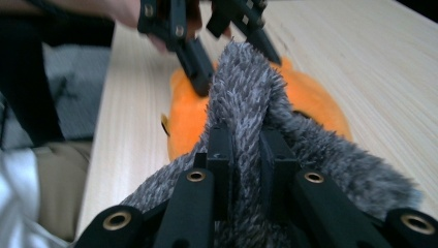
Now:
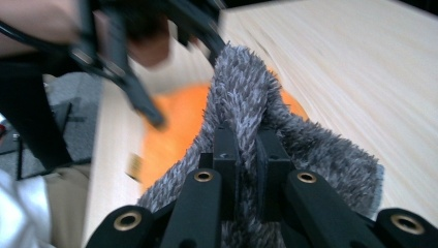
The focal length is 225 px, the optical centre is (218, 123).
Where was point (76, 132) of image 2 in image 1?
[69, 109]
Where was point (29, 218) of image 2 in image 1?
[14, 193]
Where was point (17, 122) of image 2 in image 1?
[8, 89]
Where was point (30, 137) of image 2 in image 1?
[19, 107]
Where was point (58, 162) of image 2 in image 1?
[49, 136]
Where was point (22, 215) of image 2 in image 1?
[6, 189]
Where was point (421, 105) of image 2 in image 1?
out of view
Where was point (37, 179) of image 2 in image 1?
[27, 152]
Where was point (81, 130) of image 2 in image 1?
[73, 106]
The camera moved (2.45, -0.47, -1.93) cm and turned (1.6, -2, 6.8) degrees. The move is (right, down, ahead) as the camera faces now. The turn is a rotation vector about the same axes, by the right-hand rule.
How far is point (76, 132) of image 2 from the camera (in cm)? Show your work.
In image 1: (69, 109)
Lens distortion: small
Corrected for the turn = (69, 109) rotated by (-1.6, 2, -6.8) degrees = (80, 132)
Parallax in x = 80 - 76 = 4 px, too small to triangulate
Depth by eye ≈ 119.4 cm
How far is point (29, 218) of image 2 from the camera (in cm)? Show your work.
In image 1: (14, 193)
Lens distortion: small
Corrected for the turn = (14, 193) rotated by (-1.6, 2, -6.8) degrees = (36, 221)
Parallax in x = 36 - 29 = 7 px, too small to triangulate
Depth by eye ≈ 25.3 cm
